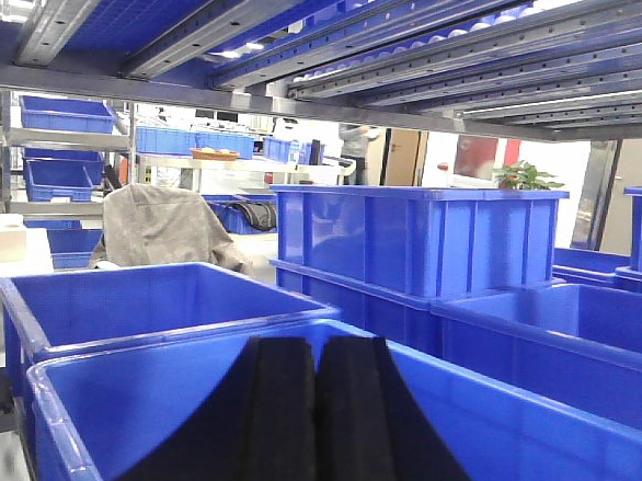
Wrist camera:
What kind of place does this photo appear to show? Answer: It looks like an indoor storage or workshop area with metal shelving and racks.
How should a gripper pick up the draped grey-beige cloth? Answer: Pinch a fold of the fabric and lift it slowly so that it doesn't snag on anything nearby.
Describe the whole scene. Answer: Large blue bins fill the foreground, some of them stacked, with the dark jaws of a gripper reaching in from the bottom edge. Behind them are shelves holding more blue containers, a draped grey-beige cloth and a leafy green plant. Metal racks run across the top of the view.
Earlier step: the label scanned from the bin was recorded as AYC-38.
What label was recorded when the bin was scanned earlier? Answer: The recorded label was AYC-38.
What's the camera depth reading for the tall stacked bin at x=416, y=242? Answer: approximately 77.7 centimeters
